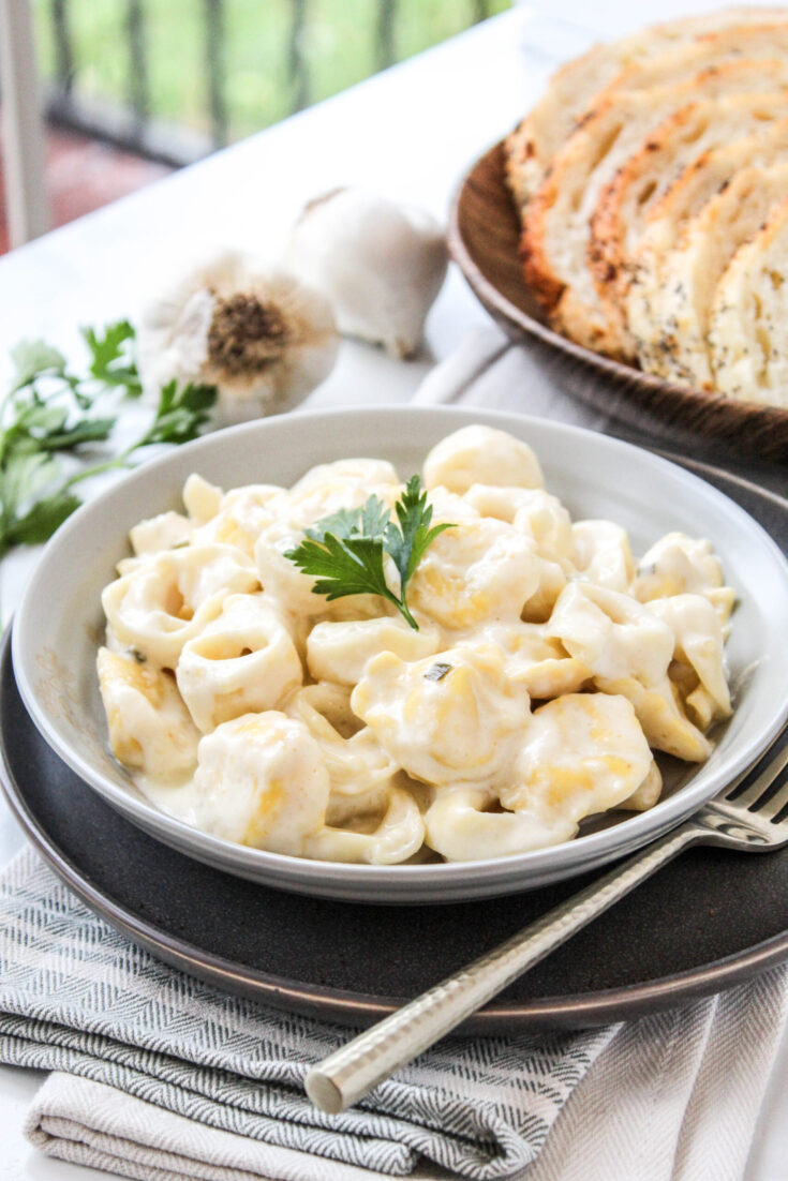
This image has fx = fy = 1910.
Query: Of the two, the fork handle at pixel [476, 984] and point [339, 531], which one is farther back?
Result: point [339, 531]
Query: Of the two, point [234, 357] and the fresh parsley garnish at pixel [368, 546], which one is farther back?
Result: point [234, 357]
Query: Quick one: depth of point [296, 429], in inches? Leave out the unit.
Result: 23.4
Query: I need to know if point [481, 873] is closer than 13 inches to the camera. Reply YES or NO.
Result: NO
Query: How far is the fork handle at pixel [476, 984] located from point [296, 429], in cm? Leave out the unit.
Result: 22.8
